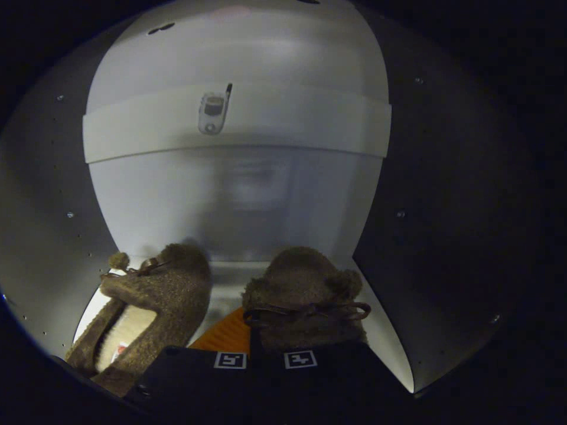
Q1. Is it more than 320 millimetres from the camera to the white shoe cabinet located at (238, 200)? (yes/no)
A1. no

Q2. Is it more than 100 millimetres from the camera to the spot at (282, 164)? (yes/no)
A2. yes

Q3. Is it more than 400 millimetres from the camera to the spot at (354, 147)? (yes/no)
A3. no

Q4. Is it more than 200 millimetres from the camera to the spot at (309, 117)? (yes/no)
A4. no

Q5. Is it more than 74 millimetres from the camera to the spot at (199, 146)? (yes/no)
A5. yes

